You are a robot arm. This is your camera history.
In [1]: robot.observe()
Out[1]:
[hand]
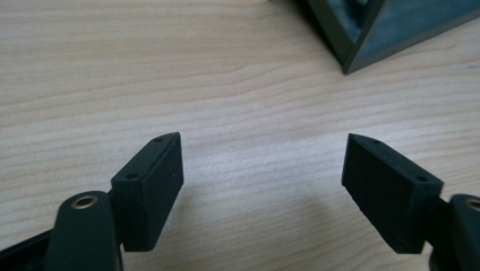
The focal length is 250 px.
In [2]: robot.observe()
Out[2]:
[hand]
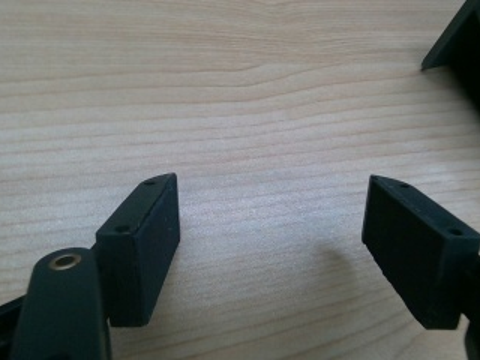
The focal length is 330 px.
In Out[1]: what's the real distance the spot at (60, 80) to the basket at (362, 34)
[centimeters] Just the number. 17.2
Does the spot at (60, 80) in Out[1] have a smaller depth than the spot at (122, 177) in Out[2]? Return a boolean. false
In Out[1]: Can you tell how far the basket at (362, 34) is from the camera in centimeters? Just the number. 13.3
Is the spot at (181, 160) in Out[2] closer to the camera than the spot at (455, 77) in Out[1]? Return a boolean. true
